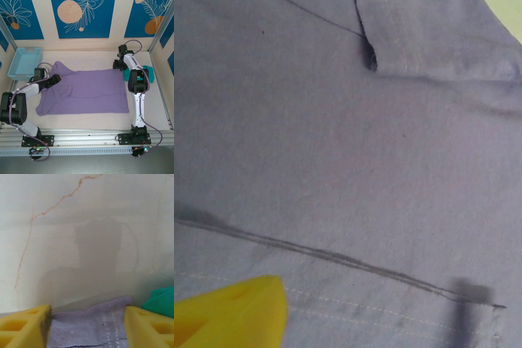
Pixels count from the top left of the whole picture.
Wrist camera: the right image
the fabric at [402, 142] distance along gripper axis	0.095 m.
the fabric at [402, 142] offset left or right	Left: 0.002 m.
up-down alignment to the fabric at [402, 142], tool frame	Up: 0.002 m.
